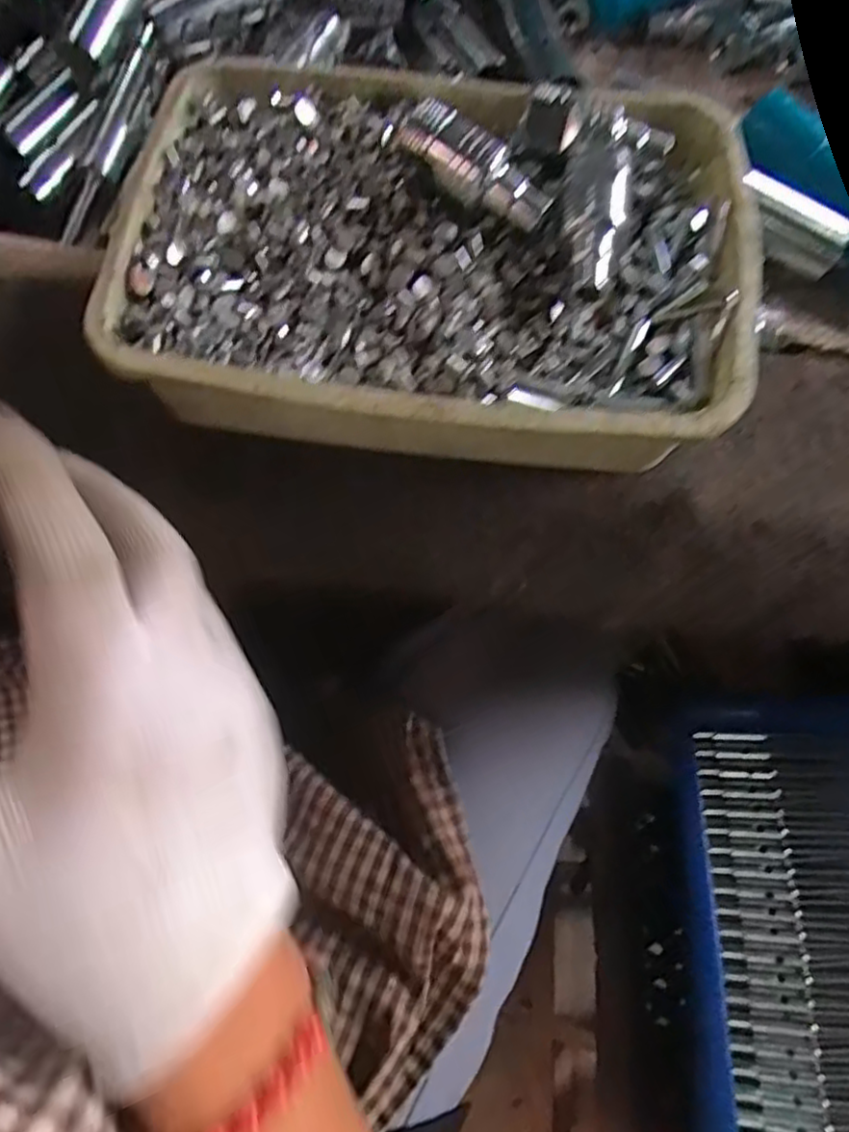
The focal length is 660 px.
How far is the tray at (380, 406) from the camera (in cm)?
22.8
